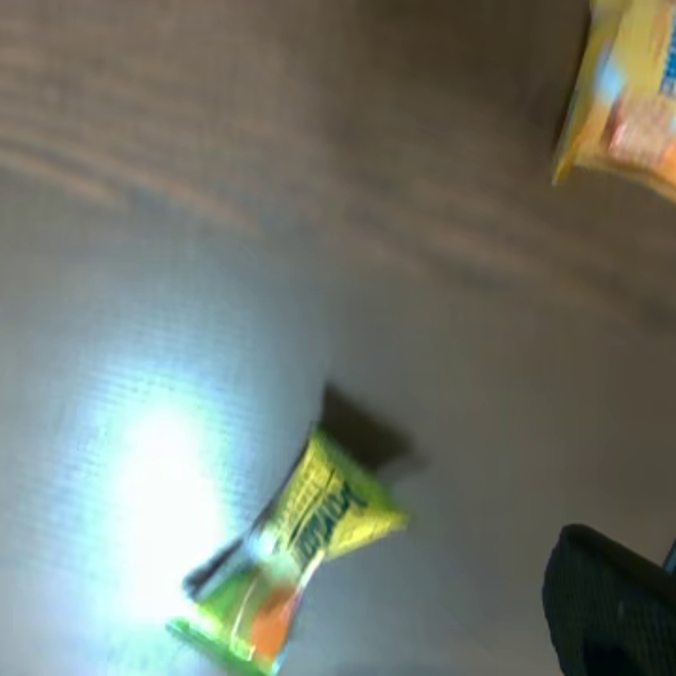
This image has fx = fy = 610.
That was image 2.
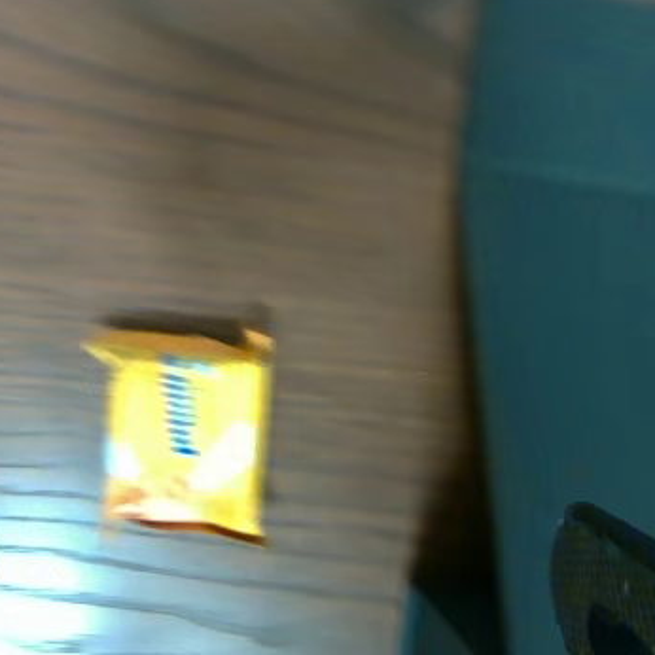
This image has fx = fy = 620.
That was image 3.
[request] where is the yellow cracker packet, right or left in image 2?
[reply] right
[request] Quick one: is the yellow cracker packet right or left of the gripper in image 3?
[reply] left
